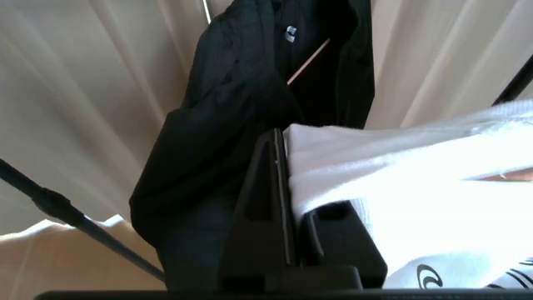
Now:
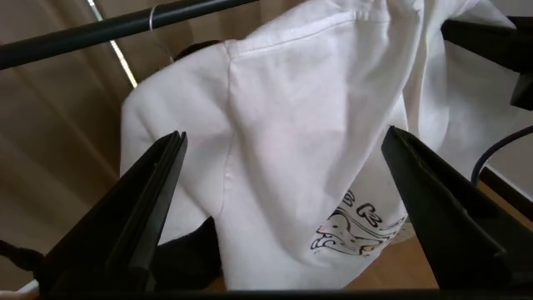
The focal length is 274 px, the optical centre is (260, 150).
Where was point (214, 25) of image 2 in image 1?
out of view
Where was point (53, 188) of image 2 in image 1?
[108, 130]
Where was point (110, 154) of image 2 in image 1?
[170, 106]
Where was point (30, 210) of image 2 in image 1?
[84, 148]
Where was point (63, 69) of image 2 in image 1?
out of view
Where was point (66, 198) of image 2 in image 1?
[118, 144]
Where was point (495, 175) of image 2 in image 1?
out of view
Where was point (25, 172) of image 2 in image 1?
[83, 107]
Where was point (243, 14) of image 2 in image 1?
out of view
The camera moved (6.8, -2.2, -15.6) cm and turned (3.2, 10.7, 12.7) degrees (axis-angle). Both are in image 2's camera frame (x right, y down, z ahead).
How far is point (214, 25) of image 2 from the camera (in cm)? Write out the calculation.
Same point in image 1: out of view, so can't triangulate
Depth by eye ≈ 72.8 cm
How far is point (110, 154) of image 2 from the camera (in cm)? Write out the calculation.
Same point in image 1: (170, 106)
Lens distortion: small
Without the rotation = (170, 106) rotated by (-3.2, -10.7, -12.7) degrees = (103, 147)
Disparity in x = 103 - 110 = -7 px, too small to triangulate
Depth by eye ≈ 87.0 cm
